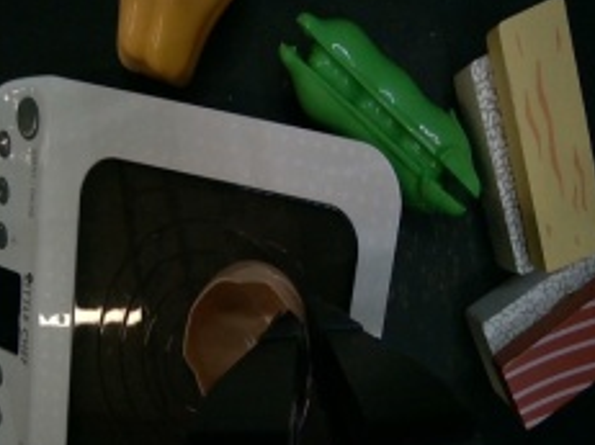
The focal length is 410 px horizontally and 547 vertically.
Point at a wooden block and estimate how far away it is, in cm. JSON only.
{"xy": [531, 52], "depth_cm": 15.8}
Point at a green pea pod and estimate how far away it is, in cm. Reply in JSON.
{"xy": [346, 83], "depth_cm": 16.7}
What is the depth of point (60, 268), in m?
0.177
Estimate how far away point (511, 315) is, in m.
0.175
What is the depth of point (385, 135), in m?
0.168
